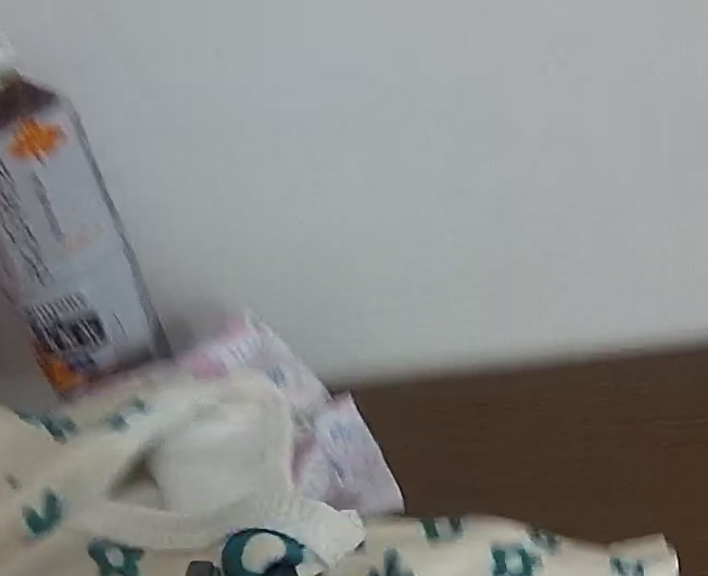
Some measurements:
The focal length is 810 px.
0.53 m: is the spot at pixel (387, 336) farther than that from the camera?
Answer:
No.
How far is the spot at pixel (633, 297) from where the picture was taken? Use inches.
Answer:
14.8 in or so.
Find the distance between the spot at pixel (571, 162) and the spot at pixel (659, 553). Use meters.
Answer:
Estimated: 0.183 m.
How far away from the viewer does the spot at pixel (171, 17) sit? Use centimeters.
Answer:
Close to 34.7 cm.
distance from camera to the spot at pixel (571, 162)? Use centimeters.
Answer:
It's 35.3 cm away.
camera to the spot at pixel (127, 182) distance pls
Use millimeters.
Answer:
The depth is 386 mm.
